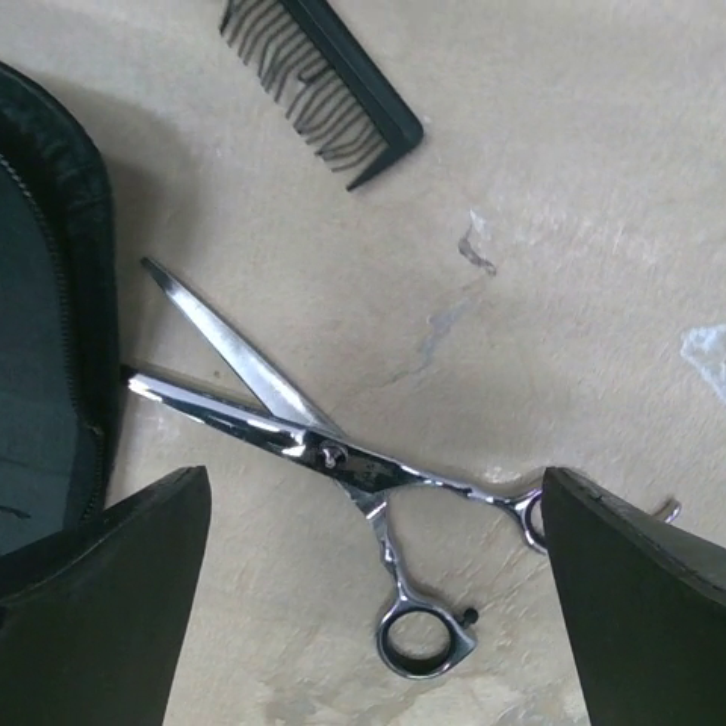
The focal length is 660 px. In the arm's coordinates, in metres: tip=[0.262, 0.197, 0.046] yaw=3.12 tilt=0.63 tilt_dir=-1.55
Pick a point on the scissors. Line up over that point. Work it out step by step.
Scissors: pixel (294, 431)
Spot straight below the gripper: (381, 442)
Error right in the image ≈ -0.024 m
Error up in the image ≈ 0.003 m
Image right, in the arm's axes = (cos(yaw), sin(yaw)) = (cos(3.12), sin(3.12)) = (-1.000, 0.022)
Image up, in the arm's axes = (-sin(yaw), cos(yaw)) = (-0.022, -1.000)
Move = error right × image right + error up × image up = -0.024 × (-1.000, 0.022) + 0.003 × (-0.022, -1.000) = (0.024, -0.004) m
Target = tip + move = (0.262, 0.197) + (0.024, -0.004) = (0.286, 0.193) m
Length of the move = √(0.024² + (-0.004)²) = 0.024 m
Lined up already (within 0.02 m)? 0.024 ≥ 0.02, so no
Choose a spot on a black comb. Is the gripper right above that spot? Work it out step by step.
Black comb: pixel (351, 117)
Spot straight below the gripper: (381, 442)
Error right in the image ≈ -0.008 m
Error up in the image ≈ 0.086 m
Image right, in the arm's axes = (cos(yaw), sin(yaw)) = (cos(3.12), sin(3.12)) = (-1.000, 0.022)
Image up, in the arm's axes = (-sin(yaw), cos(yaw)) = (-0.022, -1.000)
Move = error right × image right + error up × image up = -0.008 × (-1.000, 0.022) + 0.086 × (-0.022, -1.000) = (0.006, -0.086) m
Target = tip + move = (0.262, 0.197) + (0.006, -0.086) = (0.268, 0.111) m
Length of the move = √(0.006² + (-0.086)²) = 0.086 m
Lined up (within 0.02 m)? 0.086 ≥ 0.02, so no
